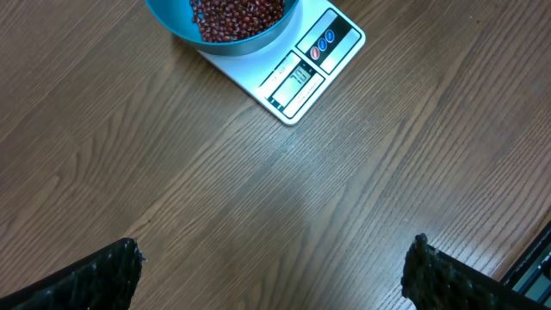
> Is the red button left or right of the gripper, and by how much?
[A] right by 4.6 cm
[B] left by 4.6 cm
A
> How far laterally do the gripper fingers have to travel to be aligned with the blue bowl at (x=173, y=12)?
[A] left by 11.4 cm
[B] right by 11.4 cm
A
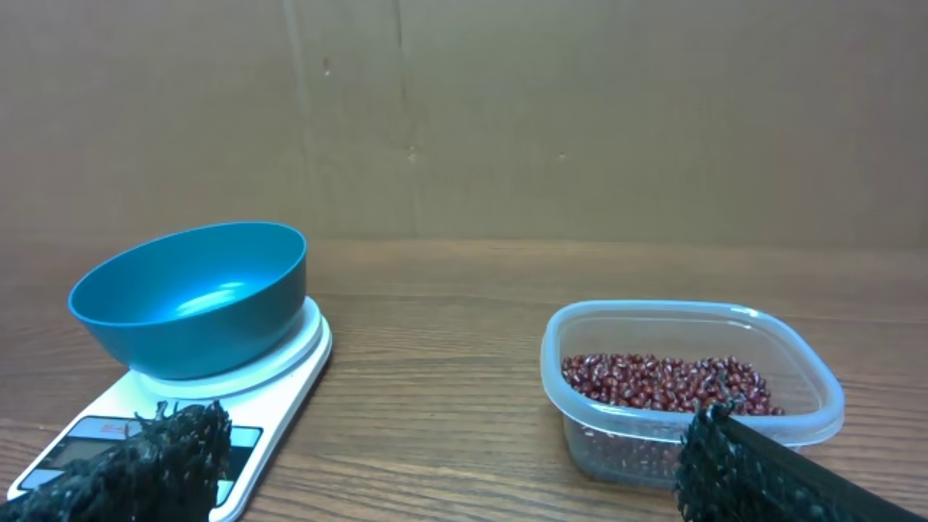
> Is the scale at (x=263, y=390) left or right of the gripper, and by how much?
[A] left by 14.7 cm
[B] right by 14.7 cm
A
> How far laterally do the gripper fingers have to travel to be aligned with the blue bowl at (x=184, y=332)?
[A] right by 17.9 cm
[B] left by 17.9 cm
B
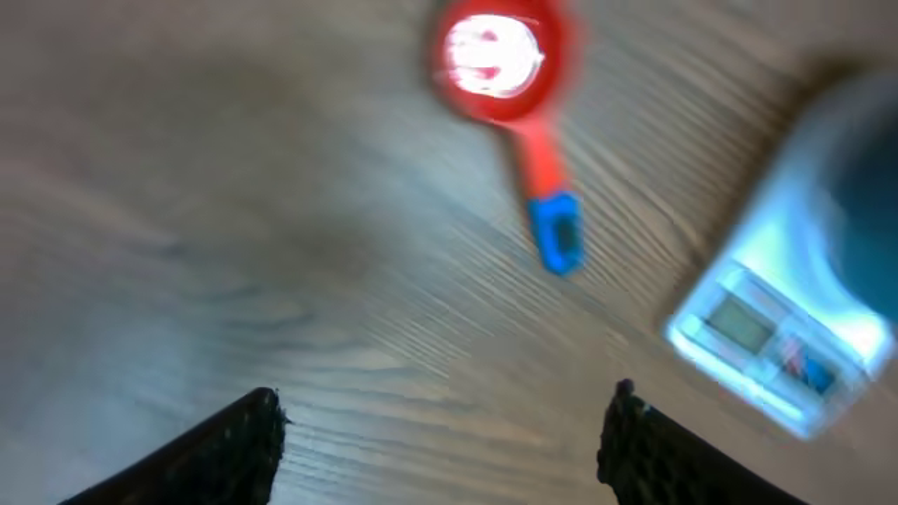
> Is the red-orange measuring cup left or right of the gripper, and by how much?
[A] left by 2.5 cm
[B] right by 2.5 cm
B
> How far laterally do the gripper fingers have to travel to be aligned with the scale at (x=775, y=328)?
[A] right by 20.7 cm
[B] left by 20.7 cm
A
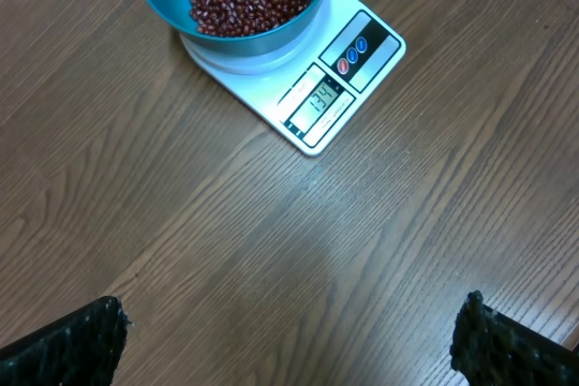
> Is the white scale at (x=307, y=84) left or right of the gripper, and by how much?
right by 1.1 cm
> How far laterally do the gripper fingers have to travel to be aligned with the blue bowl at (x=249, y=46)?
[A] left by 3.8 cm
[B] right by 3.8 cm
A
